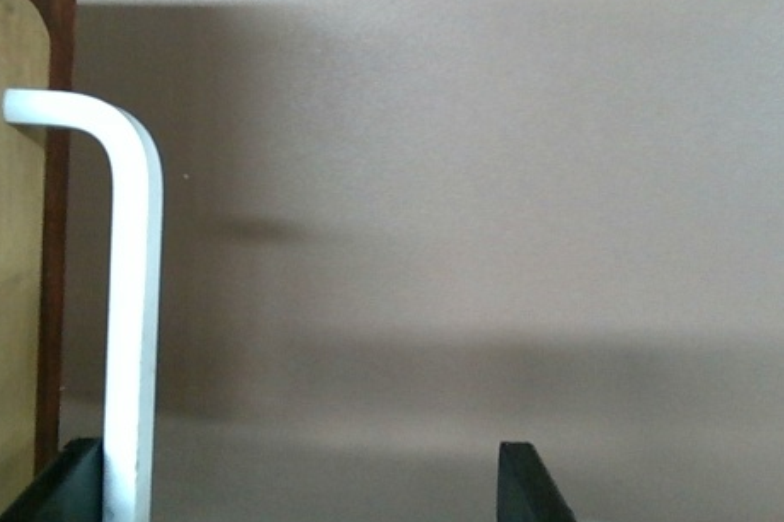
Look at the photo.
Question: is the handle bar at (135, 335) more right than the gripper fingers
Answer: nope

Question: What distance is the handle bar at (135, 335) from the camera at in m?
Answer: 0.14 meters

